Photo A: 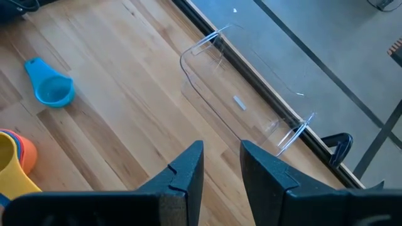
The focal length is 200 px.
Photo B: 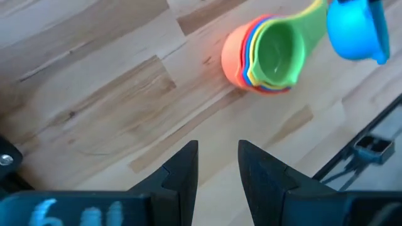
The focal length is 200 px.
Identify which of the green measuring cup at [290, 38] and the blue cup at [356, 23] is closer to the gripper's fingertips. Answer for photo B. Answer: the blue cup
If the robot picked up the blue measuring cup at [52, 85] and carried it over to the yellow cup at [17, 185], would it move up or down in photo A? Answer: down
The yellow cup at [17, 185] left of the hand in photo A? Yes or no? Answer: yes
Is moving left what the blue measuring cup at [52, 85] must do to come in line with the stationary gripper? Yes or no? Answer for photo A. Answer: no
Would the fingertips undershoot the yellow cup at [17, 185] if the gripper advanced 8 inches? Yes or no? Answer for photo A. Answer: no
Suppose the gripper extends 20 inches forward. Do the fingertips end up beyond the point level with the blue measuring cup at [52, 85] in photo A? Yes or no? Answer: yes
